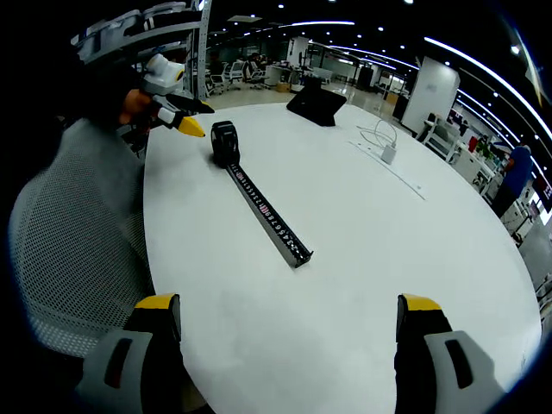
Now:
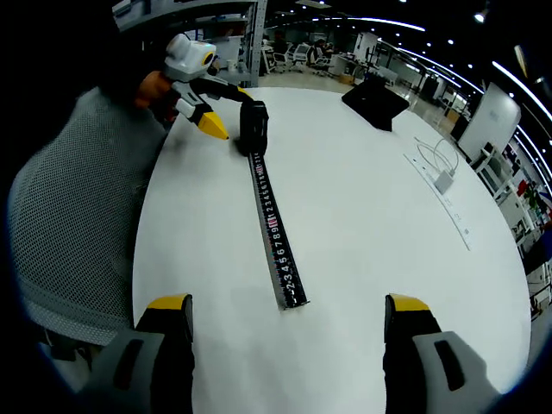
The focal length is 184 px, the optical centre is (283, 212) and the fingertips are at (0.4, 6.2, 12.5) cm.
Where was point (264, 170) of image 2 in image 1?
[244, 175]
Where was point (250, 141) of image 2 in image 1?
[224, 156]
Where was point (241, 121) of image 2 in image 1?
[211, 140]
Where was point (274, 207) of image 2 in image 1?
[262, 199]
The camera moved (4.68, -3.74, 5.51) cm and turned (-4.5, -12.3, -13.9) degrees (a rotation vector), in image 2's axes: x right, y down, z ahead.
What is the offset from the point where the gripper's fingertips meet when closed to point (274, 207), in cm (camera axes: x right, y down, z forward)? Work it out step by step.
In image 1: (262, 199)
Lens distortion: small
Without the rotation = (262, 199) rotated by (4.5, 12.3, 13.9) degrees = (307, 185)
Parallax in x = 307 - 274 = 33 px
Pixels from centre = 307 - 283 = 24 px
Depth = (focal length * move right - pixels from centre * move ahead) / parallax = (184 * 4.68 - 24 * 5.51) / 33 = (861.12 - 132.24) / 33 = 728.88 / 33 = 22.1 cm
Right of the camera = (x - centre x) * depth / focal length = (274 - 283) * 22.1 / 184 = -1.1 cm
Down from the camera = (y - centre y) * depth / focal length = (207 - 212) * 22.1 / 184 = -0.6 cm
Offset = (right, down, depth) - fingertips = (-1.1, -0.6, 22.1) - (0.4, 6.2, 12.5) = (-1.5, -6.8, 9.6) cm
If I closed now, would that point be between the fingertips? no
